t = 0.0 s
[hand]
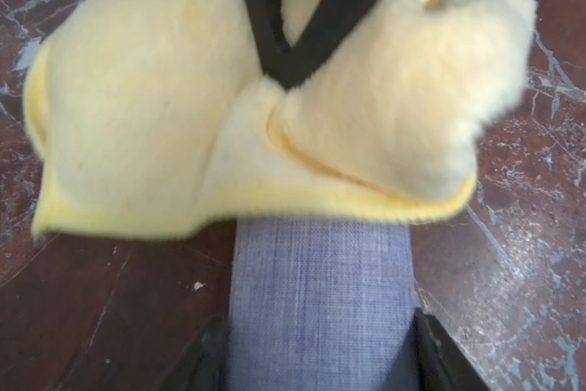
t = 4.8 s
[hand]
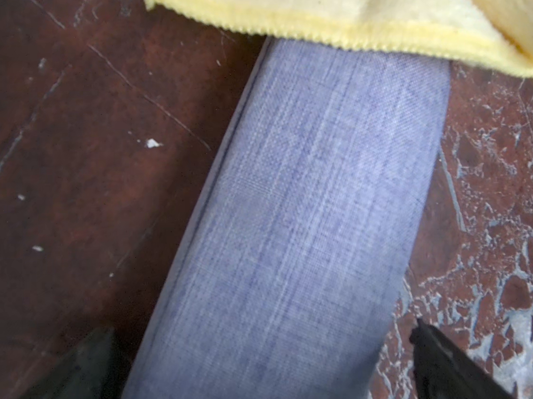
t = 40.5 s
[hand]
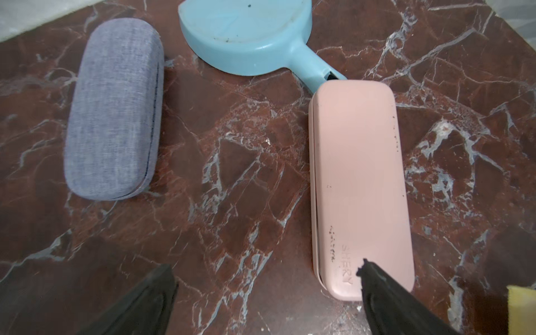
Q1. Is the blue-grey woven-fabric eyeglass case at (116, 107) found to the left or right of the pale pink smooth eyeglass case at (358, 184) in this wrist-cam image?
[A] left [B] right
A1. [A]

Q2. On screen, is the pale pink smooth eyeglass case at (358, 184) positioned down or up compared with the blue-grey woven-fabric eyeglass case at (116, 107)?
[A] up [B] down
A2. [B]

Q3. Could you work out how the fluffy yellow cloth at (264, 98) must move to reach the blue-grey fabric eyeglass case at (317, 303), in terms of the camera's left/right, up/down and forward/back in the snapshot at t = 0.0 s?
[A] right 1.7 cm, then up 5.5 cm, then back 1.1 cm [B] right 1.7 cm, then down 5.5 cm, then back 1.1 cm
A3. [B]

